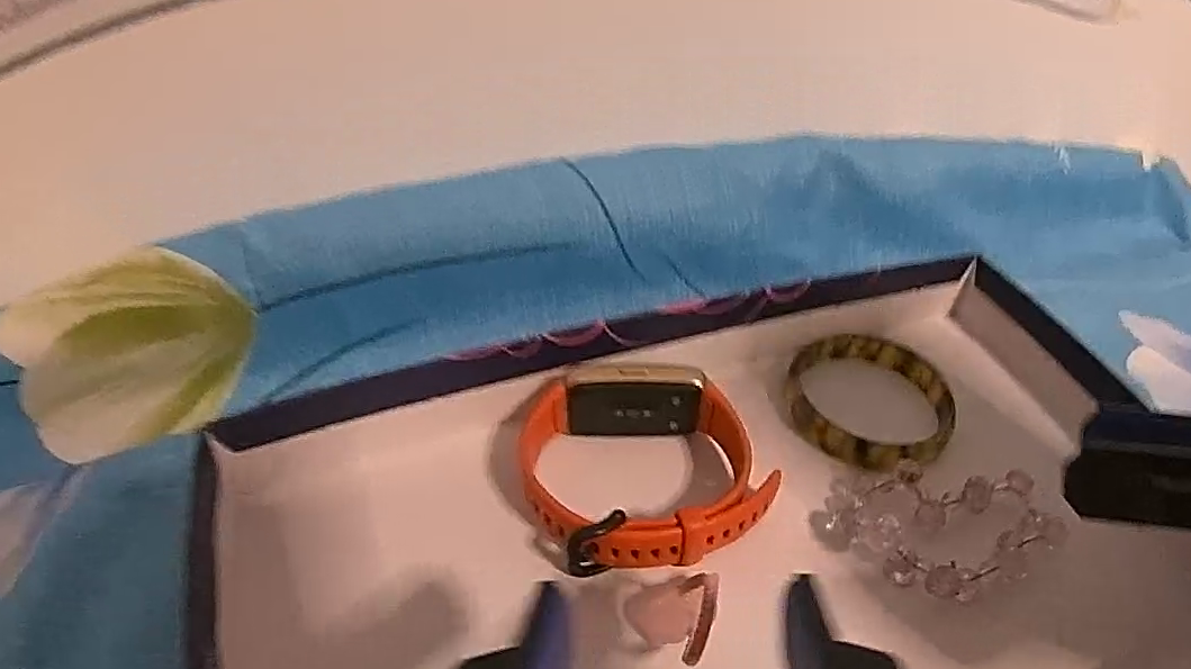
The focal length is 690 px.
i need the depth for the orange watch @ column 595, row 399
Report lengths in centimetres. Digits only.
20.6
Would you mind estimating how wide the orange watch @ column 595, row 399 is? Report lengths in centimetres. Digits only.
6.6
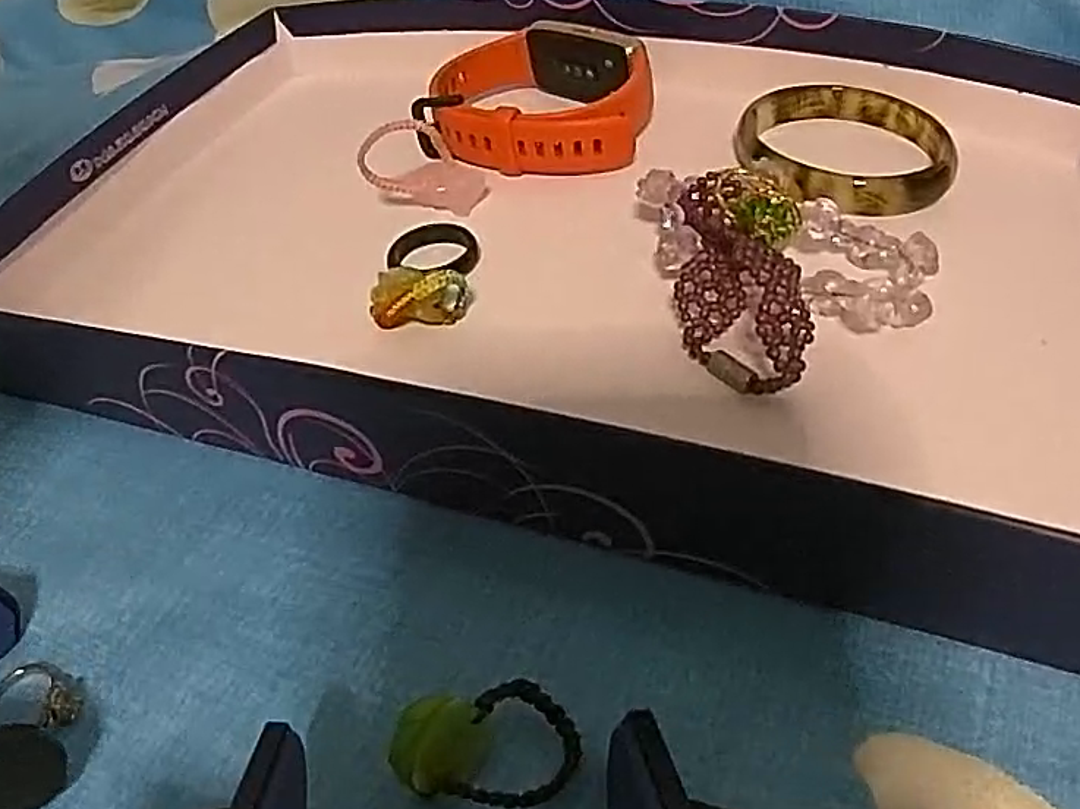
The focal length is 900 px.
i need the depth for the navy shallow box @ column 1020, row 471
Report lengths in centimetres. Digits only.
14.4
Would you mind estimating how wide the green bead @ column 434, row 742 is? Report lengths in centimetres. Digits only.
1.4
